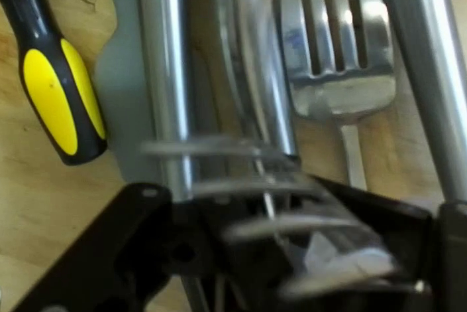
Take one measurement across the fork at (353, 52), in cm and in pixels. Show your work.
Real size ~ 4.1 cm
Edge pixels: (285, 63), (392, 46)
Apparent size = sqrt((392 - 285)**2 + (63 - 46)**2) = 108 px
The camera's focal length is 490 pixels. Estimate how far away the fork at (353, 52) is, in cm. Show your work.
Distance from the camera = focal length * real size / apparent size = 490 * 4.1 / 108 = 18.6 cm
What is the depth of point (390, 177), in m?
0.229
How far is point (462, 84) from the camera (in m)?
0.181
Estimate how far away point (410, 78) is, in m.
0.190
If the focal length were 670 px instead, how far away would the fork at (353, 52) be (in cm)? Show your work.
Distance from the camera = focal length * real size / apparent size = 670 * 4.1 / 108 = 25.4 cm
